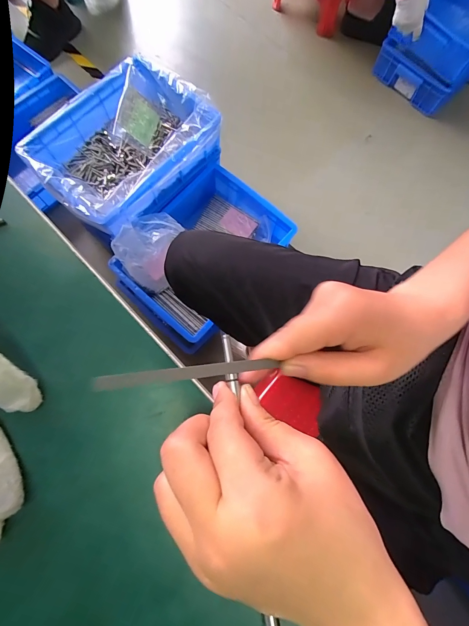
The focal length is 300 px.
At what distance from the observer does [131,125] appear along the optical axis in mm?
723

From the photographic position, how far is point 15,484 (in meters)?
0.157

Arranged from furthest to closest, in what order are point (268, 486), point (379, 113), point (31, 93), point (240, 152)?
point (240, 152)
point (379, 113)
point (31, 93)
point (268, 486)

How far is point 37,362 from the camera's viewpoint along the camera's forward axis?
17.7 cm

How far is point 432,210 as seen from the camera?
1594 mm

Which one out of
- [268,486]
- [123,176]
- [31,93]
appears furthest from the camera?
[31,93]

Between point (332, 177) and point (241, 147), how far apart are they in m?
0.514

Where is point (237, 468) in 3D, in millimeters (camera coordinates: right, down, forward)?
(1, 64, 124)

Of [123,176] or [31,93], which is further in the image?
[31,93]

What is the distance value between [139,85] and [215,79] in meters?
0.655

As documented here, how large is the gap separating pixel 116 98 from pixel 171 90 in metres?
0.141

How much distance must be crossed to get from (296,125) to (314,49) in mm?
290

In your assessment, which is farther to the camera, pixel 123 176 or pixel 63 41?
pixel 63 41

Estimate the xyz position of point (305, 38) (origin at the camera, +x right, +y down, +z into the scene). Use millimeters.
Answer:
(268, -1033, 1130)

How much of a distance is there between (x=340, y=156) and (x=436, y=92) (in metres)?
0.527

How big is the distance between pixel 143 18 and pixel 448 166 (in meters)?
1.407

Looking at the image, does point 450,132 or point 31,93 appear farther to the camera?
point 450,132

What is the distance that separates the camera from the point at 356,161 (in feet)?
4.953

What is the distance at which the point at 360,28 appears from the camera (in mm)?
1130

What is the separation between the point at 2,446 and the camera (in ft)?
0.533

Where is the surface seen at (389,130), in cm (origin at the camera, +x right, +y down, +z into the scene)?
(68.8, -80.9, 133.0)

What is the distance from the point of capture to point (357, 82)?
1203 mm

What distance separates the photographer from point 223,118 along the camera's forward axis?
1.355 meters
